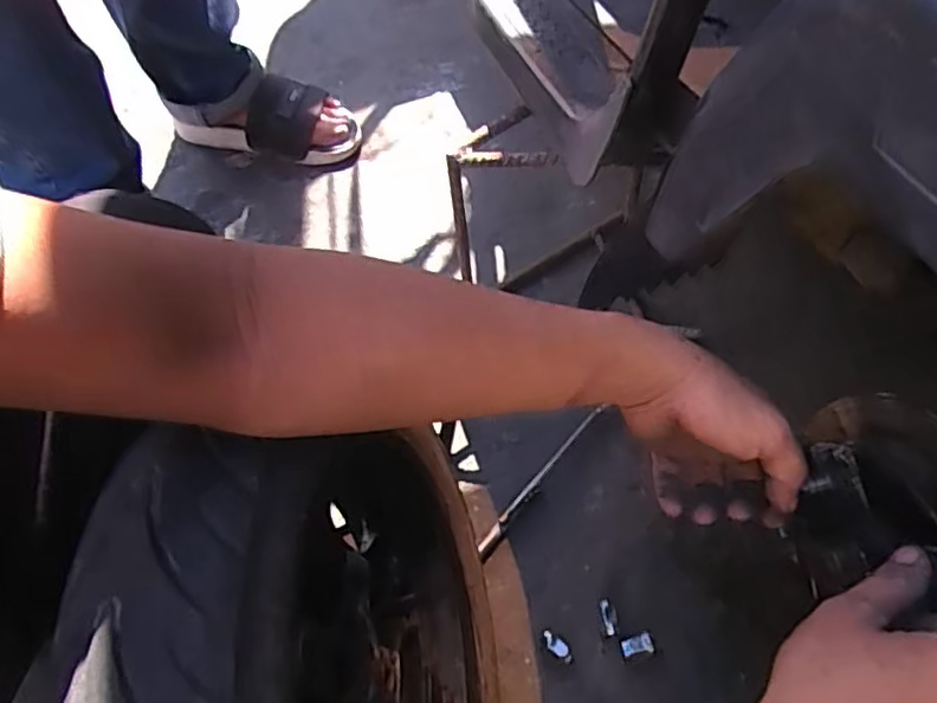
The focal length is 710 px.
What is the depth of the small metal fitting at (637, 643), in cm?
61.3
